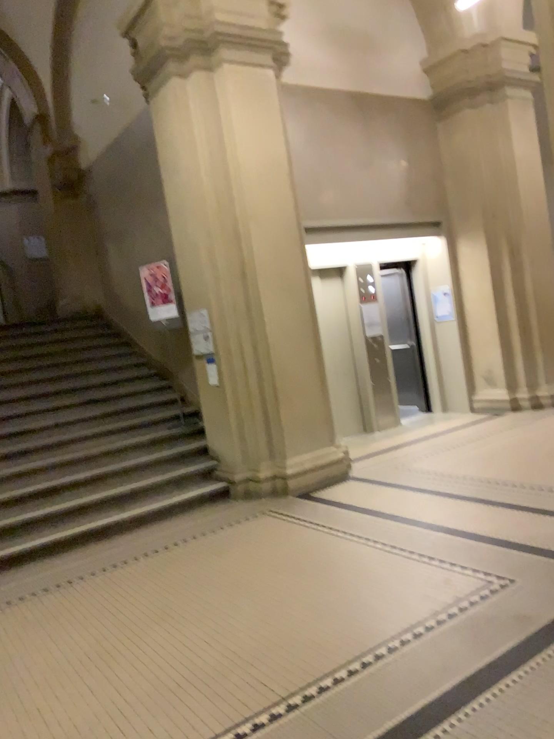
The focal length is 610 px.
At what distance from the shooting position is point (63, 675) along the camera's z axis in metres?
2.96

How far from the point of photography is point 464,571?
3.43m

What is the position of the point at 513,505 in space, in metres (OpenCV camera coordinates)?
(1.71, 1.04, 4.41)

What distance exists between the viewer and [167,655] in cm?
300

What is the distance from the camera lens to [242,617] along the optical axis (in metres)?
3.26

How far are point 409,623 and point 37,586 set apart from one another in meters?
2.65

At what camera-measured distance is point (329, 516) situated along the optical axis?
4805 millimetres

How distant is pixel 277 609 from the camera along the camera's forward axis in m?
3.30

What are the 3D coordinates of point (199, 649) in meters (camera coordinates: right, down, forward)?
(-0.38, 1.41, 3.00)

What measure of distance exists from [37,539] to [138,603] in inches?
59.1

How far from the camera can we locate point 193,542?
4.63 meters

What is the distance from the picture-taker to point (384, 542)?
4.07 metres

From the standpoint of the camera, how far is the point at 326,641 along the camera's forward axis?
9.49 ft

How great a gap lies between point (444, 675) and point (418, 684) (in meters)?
0.12

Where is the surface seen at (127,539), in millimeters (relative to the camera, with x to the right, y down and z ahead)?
(-1188, 1425, 4895)
